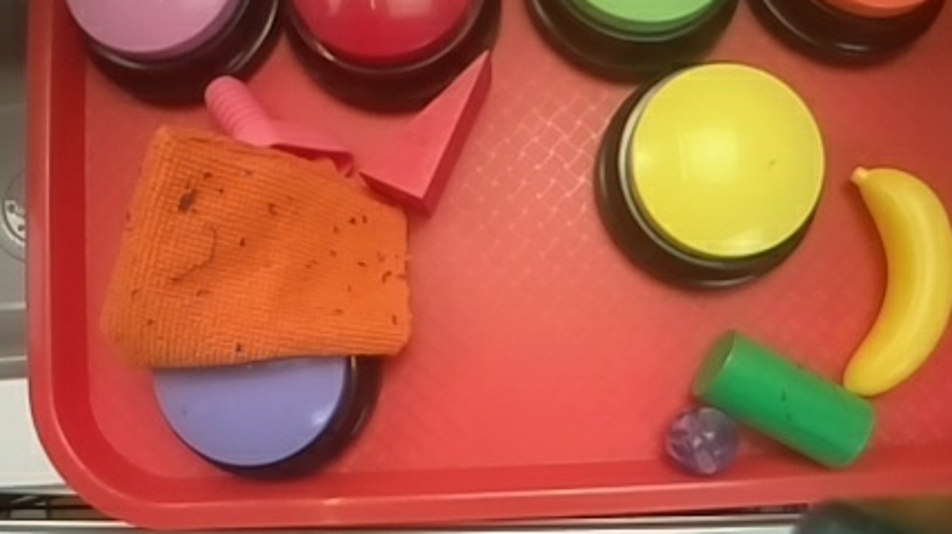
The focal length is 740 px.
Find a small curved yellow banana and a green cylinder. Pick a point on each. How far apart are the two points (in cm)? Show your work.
Small curved yellow banana: pixel (906, 277), depth ≈ 27.6 cm
Green cylinder: pixel (786, 399), depth ≈ 26.7 cm
Difference in the image plane ≈ 6.8 cm
Depth difference = 27.6 - 26.7 = 0.9 cm
Straight-line distance = √(difference in the image plane² + depth difference²) = √(6.8² + 0.9²) = 6.9 cm
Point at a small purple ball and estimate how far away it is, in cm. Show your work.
Pixel: (699, 439)
Opposite edges: (666, 440), (739, 440)
Span in pixels = 739 - 666 = 73 px
Physical span ≈ 2.8 cm
Depth = focal length · physical span / span in pixels = 740 · 2.8 / 73 = 28.4 cm
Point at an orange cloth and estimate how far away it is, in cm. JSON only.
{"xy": [259, 250], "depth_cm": 23.9}
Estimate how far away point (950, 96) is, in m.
0.30
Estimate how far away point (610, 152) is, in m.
0.28
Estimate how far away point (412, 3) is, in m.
0.27
